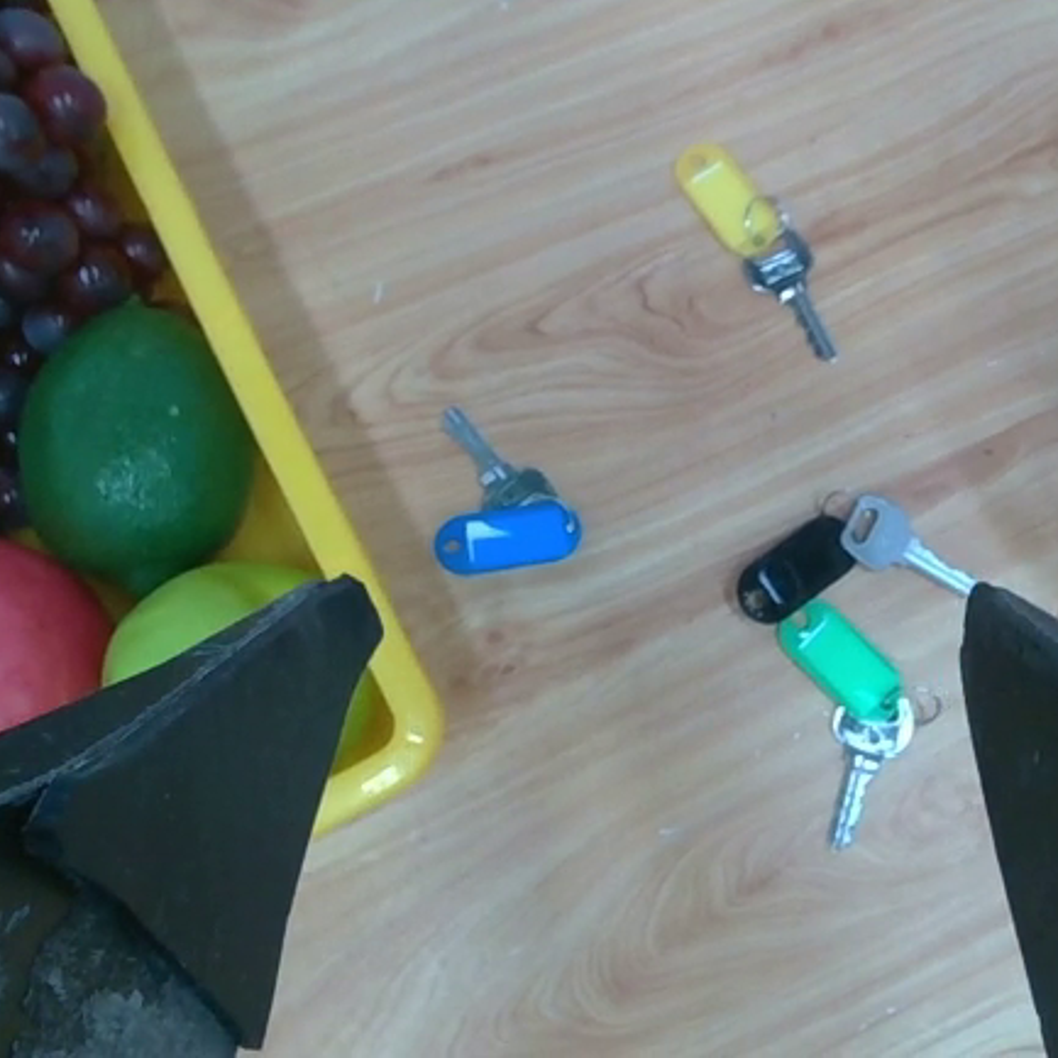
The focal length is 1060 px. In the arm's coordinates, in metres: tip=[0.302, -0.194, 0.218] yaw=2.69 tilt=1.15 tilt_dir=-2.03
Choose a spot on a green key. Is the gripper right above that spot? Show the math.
Green key: pixel (839, 663)
Where the gripper would land: (631, 696)
Gap right in the picture ≈ 0.069 m
Gap up in the picture ≈ 0.012 m
Picture right, in the arm's axes = (cos(yaw), sin(yaw)) = (cos(2.69), sin(2.69)) = (-0.900, 0.436)
Picture up, in the arm's axes = (-sin(yaw), cos(yaw)) = (-0.436, -0.900)
Move = gap right * picture right + gap up * picture up = 0.069 * (-0.900, 0.436) + 0.012 * (-0.436, -0.900) = (-0.067, 0.019) m
Target = tip + move = (0.302, -0.194) + (-0.067, 0.019) = (0.235, -0.175) m
Distance to move = sqrt((-0.067)^2 + 0.019^2) = 0.070 m
Lined up (within 0.02 m)? 0.070 >= 0.02, so no
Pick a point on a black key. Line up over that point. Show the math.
Black key: pixel (807, 565)
Where the gripper would land: (631, 696)
Gap right in the picture ≈ 0.059 m
Gap up in the picture ≈ 0.044 m
Picture right, in the arm's axes = (cos(yaw), sin(yaw)) = (cos(2.69), sin(2.69)) = (-0.900, 0.436)
Picture up, in the arm's axes = (-sin(yaw), cos(yaw)) = (-0.436, -0.900)
Move = gap right * picture right + gap up * picture up = 0.059 * (-0.900, 0.436) + 0.044 * (-0.436, -0.900) = (-0.072, -0.014) m
Target = tip + move = (0.302, -0.194) + (-0.072, -0.014) = (0.230, -0.208) m
Distance to move = sqrt((-0.072)^2 + (-0.014)^2) = 0.073 m
Lined up before the move (within 0.02 m)? 0.073 >= 0.02, so no
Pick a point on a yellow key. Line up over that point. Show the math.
Yellow key: pixel (739, 216)
Where the gripper would land: (631, 696)
Gap right in the picture ≈ 0.035 m
Gap up in the picture ≈ 0.173 m
Picture right, in the arm's axes = (cos(yaw), sin(yaw)) = (cos(2.69), sin(2.69)) = (-0.900, 0.436)
Picture up, in the arm's axes = (-sin(yaw), cos(yaw)) = (-0.436, -0.900)
Move = gap right * picture right + gap up * picture up = 0.035 * (-0.900, 0.436) + 0.173 * (-0.436, -0.900) = (-0.107, -0.140) m
Target = tip + move = (0.302, -0.194) + (-0.107, -0.140) = (0.195, -0.334) m
Distance to move = sqrt((-0.107)^2 + (-0.140)^2) = 0.176 m
Lined up before the move (within 0.02 m)? 0.176 >= 0.02, so no
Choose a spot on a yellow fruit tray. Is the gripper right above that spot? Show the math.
Yellow fruit tray: pixel (177, 204)
Where the gripper would land: (631, 696)
Gap right in the picture ≈ -0.139 m
Gap up in the picture ≈ 0.137 m
Picture right, in the arm's axes = (cos(yaw), sin(yaw)) = (cos(2.69), sin(2.69)) = (-0.900, 0.436)
Picture up, in the arm's axes = (-sin(yaw), cos(yaw)) = (-0.436, -0.900)
Move = gap right * picture right + gap up * picture up = -0.139 * (-0.900, 0.436) + 0.137 * (-0.436, -0.900) = (0.065, -0.184) m
Target = tip + move = (0.302, -0.194) + (0.065, -0.184) = (0.367, -0.378) m
Distance to move = sqrt(0.065^2 + (-0.184)^2) = 0.195 m
Lined up (within 0.02 m)? 0.195 >= 0.02, so no
